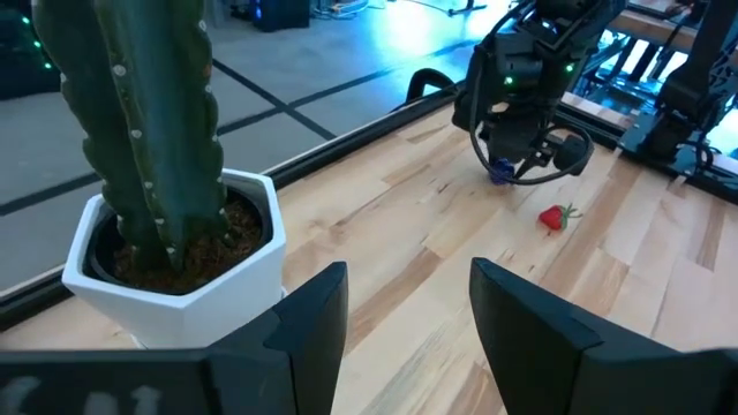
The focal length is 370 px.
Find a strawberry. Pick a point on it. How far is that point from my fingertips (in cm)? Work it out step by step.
Where the fingertips would meet: pixel (407, 276), depth: about 11.0 cm
Strawberry: pixel (555, 217), depth: about 51.9 cm
Forward = object depth - fingertip depth = 51.9 - 11.0 = 40.9 cm
Right of the fingertips: about 24.4 cm
Down from the fingertips: about -1.1 cm
Distance = sqrt(forward^2 + right^2 + down^2) = sqrt(40.9^2 + 24.4^2 + (-1.1)^2) = 47.6 cm
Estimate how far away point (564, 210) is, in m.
0.52
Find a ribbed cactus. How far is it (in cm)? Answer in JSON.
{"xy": [127, 46], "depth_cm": 15.2}
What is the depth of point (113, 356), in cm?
3.5
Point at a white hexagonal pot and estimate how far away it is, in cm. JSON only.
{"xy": [175, 322], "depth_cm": 22.4}
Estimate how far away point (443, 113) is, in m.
0.74
